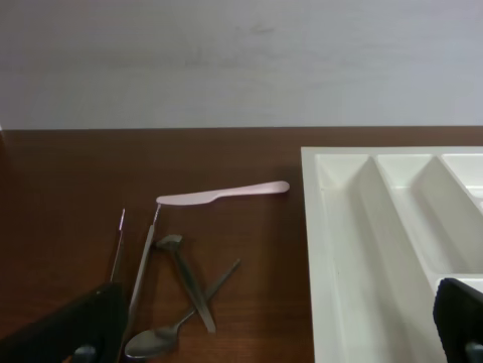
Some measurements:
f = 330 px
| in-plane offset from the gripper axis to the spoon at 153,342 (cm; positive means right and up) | -10.4, -15.7 |
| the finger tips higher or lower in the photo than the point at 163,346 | higher |
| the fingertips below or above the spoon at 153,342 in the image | above |
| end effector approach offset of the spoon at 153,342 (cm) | 10.6 |
